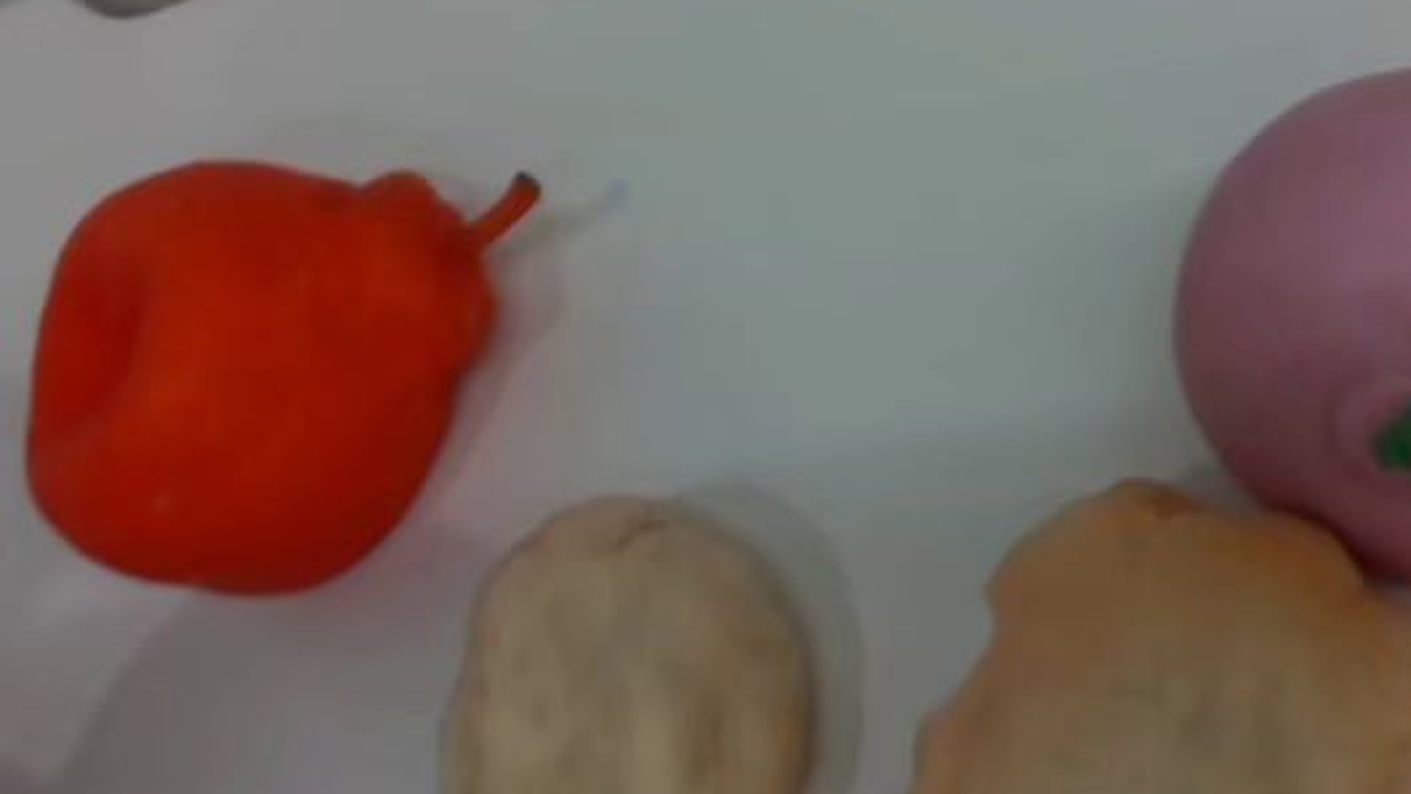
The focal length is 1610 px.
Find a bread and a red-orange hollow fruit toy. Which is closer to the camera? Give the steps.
Bread: at (634, 704), depth ≈ 22.2 cm
Red-orange hollow fruit toy: at (262, 331), depth ≈ 27.8 cm
Depths: 22.2 < 27.8
Closer: bread
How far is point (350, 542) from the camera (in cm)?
30.0
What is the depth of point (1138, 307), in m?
0.251
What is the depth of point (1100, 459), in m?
0.244
